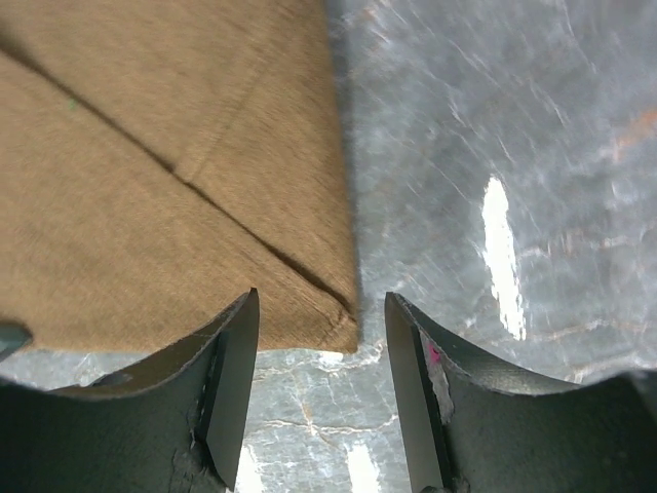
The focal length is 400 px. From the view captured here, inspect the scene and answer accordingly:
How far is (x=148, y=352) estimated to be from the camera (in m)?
0.251

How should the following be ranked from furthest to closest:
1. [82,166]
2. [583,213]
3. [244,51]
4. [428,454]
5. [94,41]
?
[82,166] → [94,41] → [244,51] → [583,213] → [428,454]

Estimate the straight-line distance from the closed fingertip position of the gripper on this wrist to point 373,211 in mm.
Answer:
64

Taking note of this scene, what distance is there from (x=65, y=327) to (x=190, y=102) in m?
0.174

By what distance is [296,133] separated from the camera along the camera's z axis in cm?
19.5

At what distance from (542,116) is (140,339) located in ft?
0.815

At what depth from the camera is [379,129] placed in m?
0.184

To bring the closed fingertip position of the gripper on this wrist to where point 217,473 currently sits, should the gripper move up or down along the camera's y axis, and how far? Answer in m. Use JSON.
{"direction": "down", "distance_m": 0.031}

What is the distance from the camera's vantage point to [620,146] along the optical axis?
0.161m

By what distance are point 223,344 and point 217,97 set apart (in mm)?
147

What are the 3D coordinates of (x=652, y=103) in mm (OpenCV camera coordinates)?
(127, -56, 154)

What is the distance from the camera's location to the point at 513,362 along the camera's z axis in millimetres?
193

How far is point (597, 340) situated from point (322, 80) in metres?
0.172

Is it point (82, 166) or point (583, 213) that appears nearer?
point (583, 213)

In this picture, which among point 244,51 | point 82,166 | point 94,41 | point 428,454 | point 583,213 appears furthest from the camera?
point 82,166

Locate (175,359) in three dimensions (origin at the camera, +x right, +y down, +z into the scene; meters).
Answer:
(-0.033, 0.024, 0.086)

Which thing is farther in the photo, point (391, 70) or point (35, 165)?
point (35, 165)

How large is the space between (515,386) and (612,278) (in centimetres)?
14.2

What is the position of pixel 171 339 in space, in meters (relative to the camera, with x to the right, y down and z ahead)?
(-0.095, 0.056, 0.245)

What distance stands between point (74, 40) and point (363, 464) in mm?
286

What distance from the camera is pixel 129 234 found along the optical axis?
23.6 cm

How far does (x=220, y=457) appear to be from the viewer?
0.094 meters

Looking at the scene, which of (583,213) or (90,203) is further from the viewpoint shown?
(90,203)

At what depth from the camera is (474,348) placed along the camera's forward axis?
0.302 feet

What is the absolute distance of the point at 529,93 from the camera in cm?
16.5

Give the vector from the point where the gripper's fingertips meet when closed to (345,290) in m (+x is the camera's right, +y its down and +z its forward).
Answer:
(0.012, 0.001, 0.058)

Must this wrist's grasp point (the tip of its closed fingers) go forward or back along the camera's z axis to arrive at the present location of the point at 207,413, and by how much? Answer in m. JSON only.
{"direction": "back", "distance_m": 0.065}
